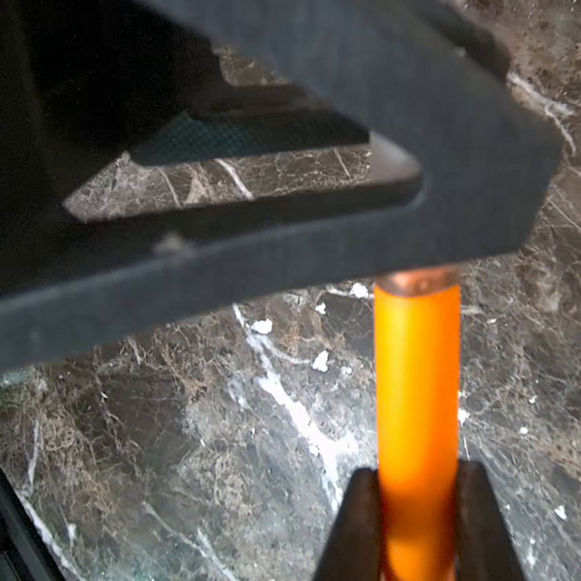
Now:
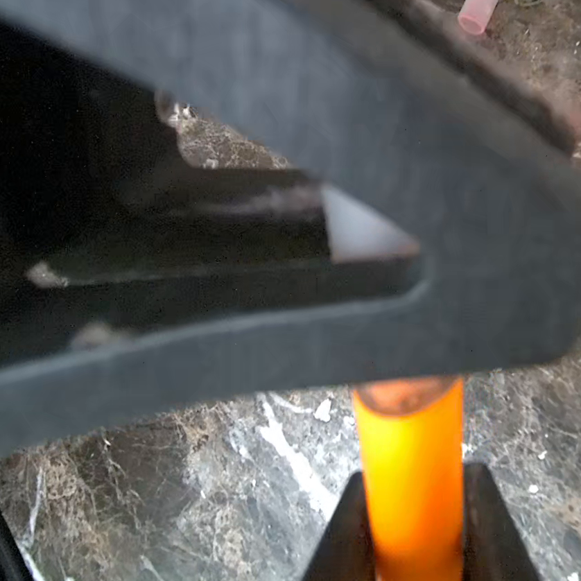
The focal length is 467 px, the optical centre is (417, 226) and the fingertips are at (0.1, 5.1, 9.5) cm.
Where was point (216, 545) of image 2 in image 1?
[217, 489]
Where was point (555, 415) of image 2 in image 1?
[545, 362]
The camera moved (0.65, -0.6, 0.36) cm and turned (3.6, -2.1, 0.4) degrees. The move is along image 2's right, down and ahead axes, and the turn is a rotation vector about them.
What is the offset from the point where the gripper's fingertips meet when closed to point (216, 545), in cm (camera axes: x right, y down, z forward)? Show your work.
Same point in image 1: (217, 489)
Lens distortion: small, but non-square pixels can throw off triangulation
Depth ≈ 23.7 cm
Right of the camera ≈ -10.2 cm
Down from the camera ≈ 15.2 cm
Offset = (right, down, depth) − fingertips = (-10.2, 15.2, 23.7) − (0.1, 5.1, 9.5) = (-10.3, 10.1, 14.2) cm
Between the fingers? no
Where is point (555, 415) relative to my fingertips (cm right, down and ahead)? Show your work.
Same point in image 1: (545, 362)
Lens distortion: small, but non-square pixels can throw off triangulation
Depth ≈ 20.2 cm
Right of the camera ≈ 6.0 cm
Down from the camera ≈ 7.6 cm
Offset = (right, down, depth) − fingertips = (6.0, 7.6, 20.2) − (0.1, 5.1, 9.5) = (5.9, 2.5, 10.7) cm
Between the fingers? no
